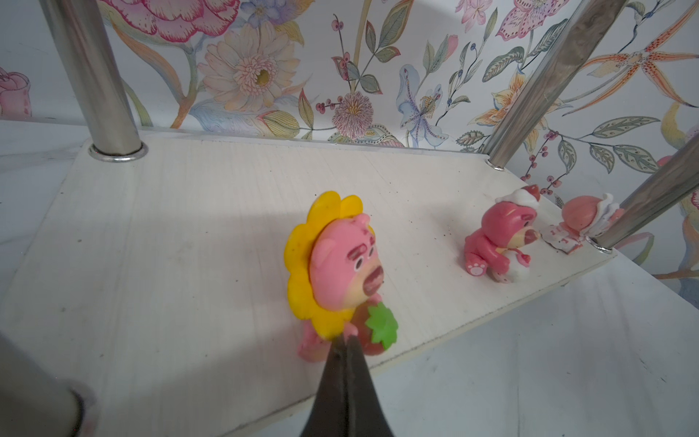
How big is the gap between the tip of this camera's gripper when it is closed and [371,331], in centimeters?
1.5

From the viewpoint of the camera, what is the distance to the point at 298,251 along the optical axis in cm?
9.4

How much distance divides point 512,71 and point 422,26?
29.9 centimetres

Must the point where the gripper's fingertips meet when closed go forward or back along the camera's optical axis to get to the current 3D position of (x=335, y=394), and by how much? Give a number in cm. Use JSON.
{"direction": "back", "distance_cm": 2.7}

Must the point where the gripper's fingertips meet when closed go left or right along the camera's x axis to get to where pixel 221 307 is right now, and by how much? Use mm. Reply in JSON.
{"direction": "left", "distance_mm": 59}

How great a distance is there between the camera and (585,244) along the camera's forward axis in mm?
287

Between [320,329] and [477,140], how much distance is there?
0.743 m

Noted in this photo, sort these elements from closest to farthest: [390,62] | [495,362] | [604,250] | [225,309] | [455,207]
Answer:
1. [225,309]
2. [495,362]
3. [455,207]
4. [604,250]
5. [390,62]

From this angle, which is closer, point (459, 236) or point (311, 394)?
point (311, 394)

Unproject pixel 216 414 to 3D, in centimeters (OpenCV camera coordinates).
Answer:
(-4.7, 6.9, 9.0)

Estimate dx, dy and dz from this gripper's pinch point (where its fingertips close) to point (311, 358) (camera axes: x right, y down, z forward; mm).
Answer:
(-14, 10, 15)

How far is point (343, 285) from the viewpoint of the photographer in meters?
0.091

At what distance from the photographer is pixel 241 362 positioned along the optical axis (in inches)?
4.08

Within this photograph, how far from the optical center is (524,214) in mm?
165

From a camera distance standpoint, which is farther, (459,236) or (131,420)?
(459,236)

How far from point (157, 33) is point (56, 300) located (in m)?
0.326

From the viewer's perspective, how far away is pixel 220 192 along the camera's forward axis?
17.3cm

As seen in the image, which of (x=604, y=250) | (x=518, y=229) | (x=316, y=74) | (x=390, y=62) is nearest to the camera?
(x=518, y=229)

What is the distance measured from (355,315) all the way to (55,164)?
312 millimetres

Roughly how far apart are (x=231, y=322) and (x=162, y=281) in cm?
3.9

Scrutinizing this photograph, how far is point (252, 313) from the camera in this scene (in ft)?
0.392

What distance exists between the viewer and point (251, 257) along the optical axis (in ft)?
0.465

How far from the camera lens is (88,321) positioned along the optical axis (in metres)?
0.098

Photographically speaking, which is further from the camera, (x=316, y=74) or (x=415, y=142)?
(x=415, y=142)

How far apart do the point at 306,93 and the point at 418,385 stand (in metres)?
0.407

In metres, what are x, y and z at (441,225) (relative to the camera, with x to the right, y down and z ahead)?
(0.088, 0.011, 0.225)

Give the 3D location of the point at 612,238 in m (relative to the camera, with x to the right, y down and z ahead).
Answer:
(0.305, 0.028, 0.280)
